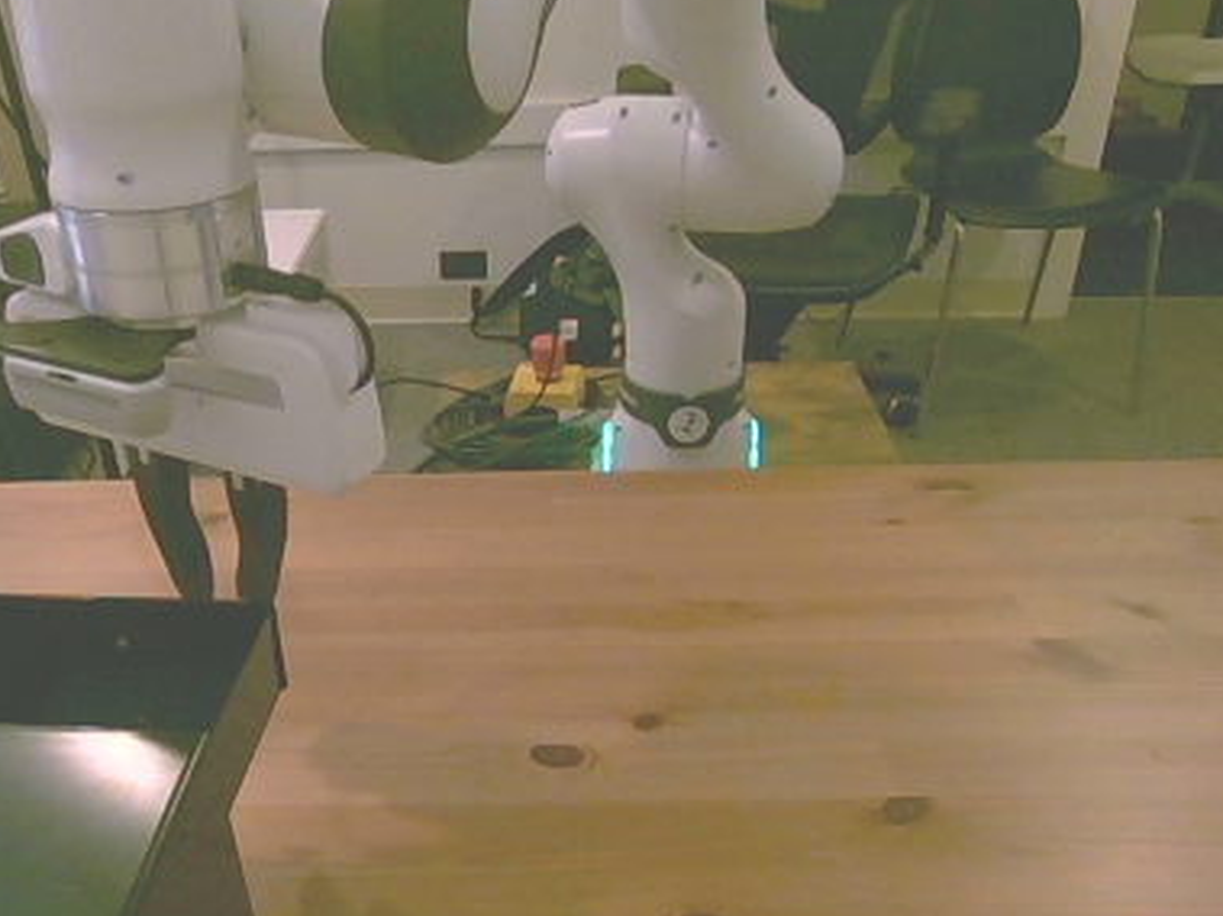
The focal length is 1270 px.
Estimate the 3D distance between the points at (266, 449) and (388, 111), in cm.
15.2
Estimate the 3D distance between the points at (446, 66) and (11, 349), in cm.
25.8
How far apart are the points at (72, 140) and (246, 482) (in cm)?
16.3
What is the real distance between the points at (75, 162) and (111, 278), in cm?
4.6
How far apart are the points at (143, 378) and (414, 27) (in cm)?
19.9
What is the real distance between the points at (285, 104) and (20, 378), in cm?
19.3
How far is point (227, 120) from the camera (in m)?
0.515
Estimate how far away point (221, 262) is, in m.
0.528
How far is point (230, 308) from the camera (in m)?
0.545
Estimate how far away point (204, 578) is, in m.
0.664
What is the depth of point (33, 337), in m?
0.602
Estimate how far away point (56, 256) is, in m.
0.536
